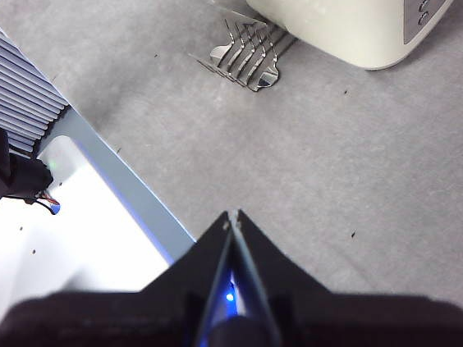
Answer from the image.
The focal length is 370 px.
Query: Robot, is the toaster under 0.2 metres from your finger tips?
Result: No
